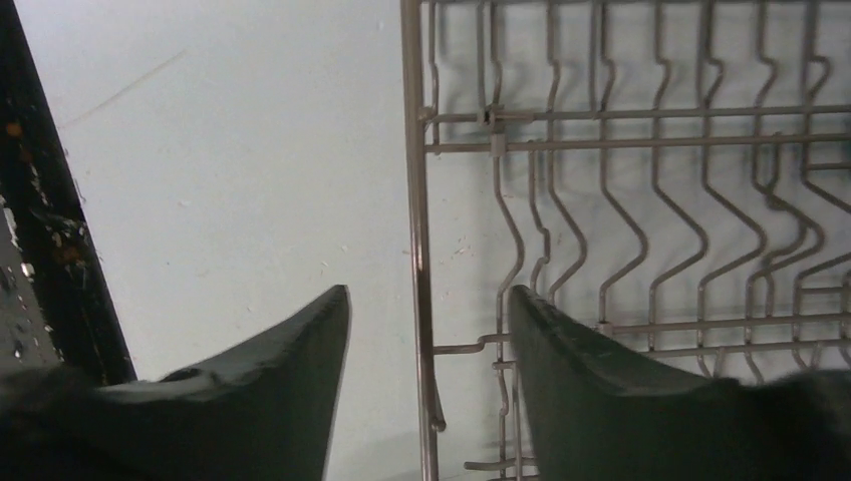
fingertip-to-dish rack near (651, 112) distance ... 166 mm
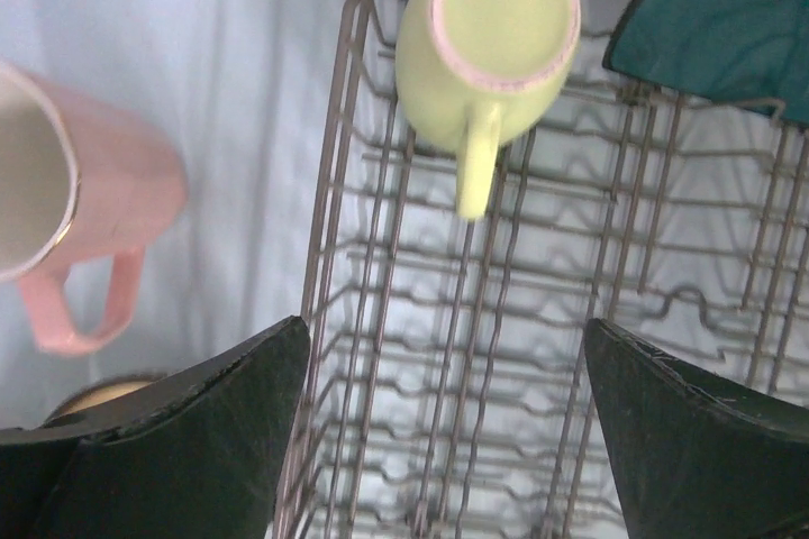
fingertip-to-yellow-green mug near (483, 49) distance ... 103 mm
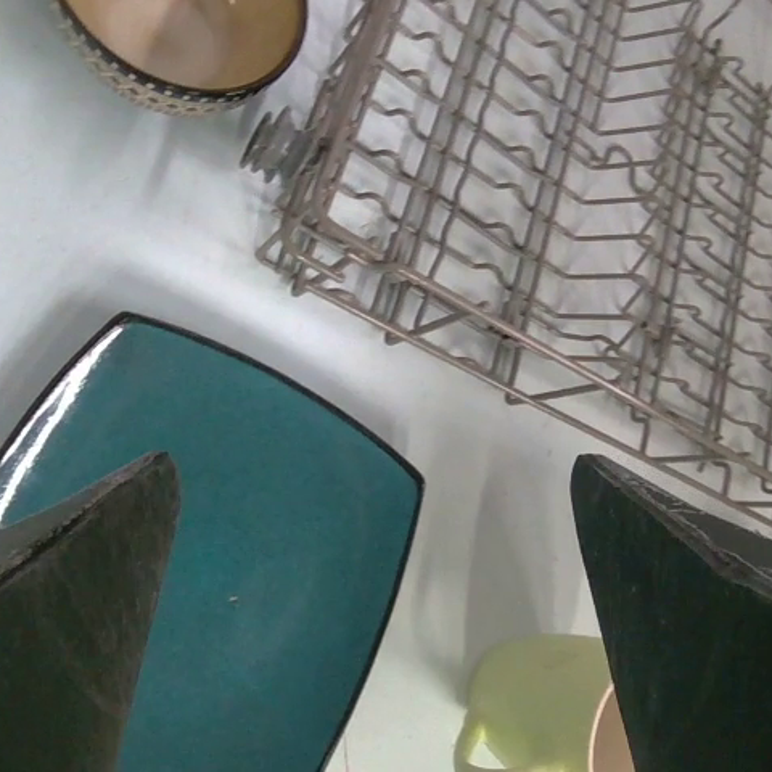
fingertip-to-yellow-green mug near (542, 716) distance ... 220 mm
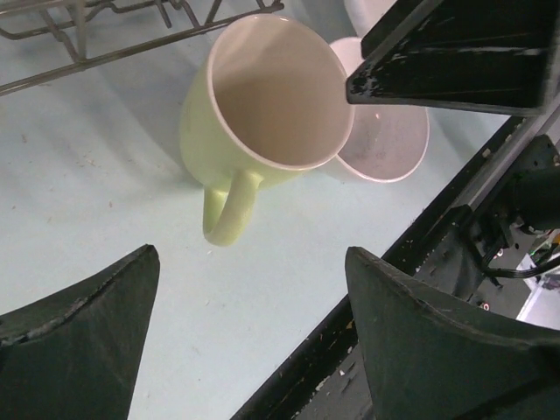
fingertip-to-yellow-green mug near (266, 122) distance ... 118 mm
